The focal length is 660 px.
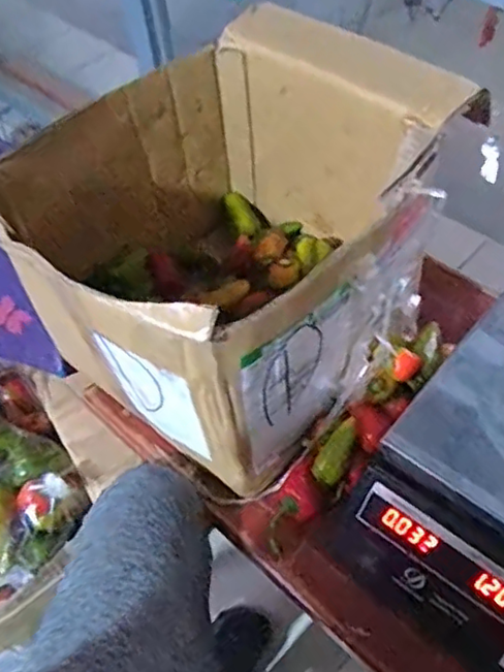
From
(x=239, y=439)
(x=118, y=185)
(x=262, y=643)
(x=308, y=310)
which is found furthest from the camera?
(x=262, y=643)

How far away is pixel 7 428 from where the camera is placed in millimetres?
830

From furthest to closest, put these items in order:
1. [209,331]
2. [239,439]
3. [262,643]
[262,643] > [239,439] > [209,331]

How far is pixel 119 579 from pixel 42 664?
82 mm

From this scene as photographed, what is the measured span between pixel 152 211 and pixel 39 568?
0.446 meters

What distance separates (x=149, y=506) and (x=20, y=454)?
0.258 m

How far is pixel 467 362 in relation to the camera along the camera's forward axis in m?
0.628

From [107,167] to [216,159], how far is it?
0.543ft

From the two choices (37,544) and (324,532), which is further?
(37,544)

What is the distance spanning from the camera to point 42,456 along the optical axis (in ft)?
2.659

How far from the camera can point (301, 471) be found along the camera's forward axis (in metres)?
0.665

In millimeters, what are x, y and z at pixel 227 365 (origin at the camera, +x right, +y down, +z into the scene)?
(-19, 23, 518)

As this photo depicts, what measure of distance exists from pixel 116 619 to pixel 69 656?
4.2 centimetres

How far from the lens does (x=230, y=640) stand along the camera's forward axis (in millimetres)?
989

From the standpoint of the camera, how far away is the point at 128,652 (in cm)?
52.4

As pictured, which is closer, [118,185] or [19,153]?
[19,153]

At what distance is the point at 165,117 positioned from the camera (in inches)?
29.65

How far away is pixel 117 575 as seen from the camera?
0.563m

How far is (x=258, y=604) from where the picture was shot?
1.005 metres

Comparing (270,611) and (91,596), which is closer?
(91,596)

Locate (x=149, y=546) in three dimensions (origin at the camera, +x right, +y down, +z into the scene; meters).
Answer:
(-0.091, 0.188, 0.595)

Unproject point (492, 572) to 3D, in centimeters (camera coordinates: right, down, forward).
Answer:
(20.1, 19.8, 54.5)

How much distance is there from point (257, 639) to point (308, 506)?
44.5cm
